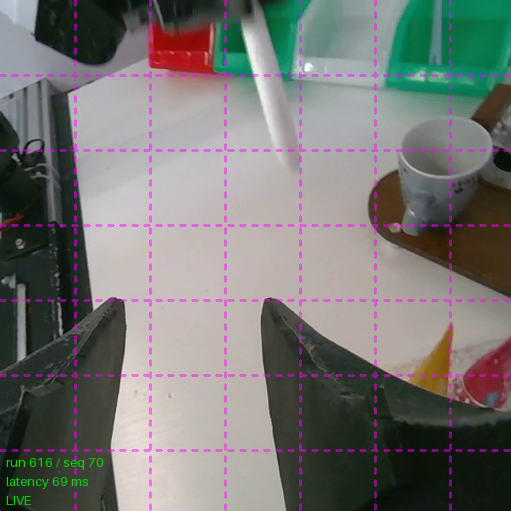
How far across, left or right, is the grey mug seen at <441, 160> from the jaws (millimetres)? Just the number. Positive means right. +214
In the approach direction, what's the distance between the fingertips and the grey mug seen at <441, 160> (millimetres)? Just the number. 234
